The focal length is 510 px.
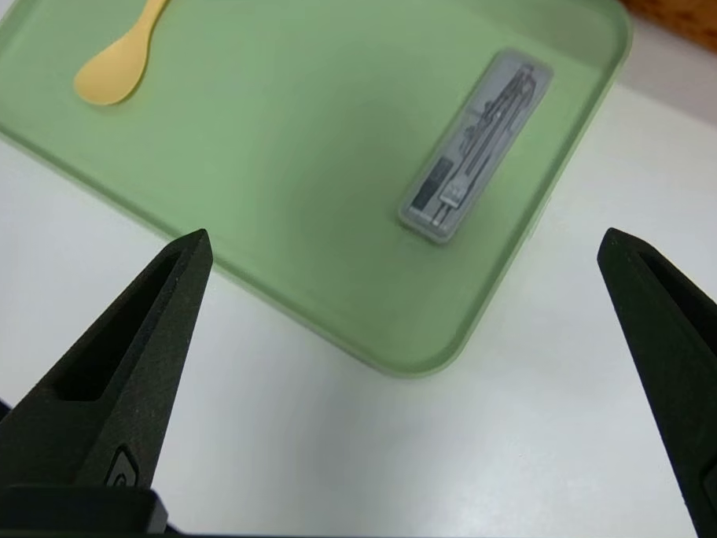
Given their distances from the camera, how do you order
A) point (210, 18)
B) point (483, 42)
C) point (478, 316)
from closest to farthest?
point (478, 316), point (483, 42), point (210, 18)

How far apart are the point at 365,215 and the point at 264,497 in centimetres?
17.8

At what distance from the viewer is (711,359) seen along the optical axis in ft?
0.260

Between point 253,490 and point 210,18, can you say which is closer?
point 253,490

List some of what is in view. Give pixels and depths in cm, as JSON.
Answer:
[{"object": "case", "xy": [478, 145], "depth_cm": 30.7}]

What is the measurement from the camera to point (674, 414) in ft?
0.290

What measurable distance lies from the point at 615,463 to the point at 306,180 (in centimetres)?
24.5

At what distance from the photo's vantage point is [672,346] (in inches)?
3.50

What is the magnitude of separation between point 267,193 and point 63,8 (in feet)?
0.693

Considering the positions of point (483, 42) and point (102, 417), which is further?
point (483, 42)

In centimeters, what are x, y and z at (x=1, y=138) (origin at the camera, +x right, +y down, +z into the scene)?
(-24.5, -8.9, 34.7)

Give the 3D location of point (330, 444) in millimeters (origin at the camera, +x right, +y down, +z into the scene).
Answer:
(-16, 103, 299)

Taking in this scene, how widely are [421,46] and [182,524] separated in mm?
332

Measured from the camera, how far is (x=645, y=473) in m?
0.279

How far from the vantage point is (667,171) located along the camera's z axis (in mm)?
304

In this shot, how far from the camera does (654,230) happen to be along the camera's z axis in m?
0.300

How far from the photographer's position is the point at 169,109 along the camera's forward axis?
343 mm

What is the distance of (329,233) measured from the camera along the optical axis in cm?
31.8
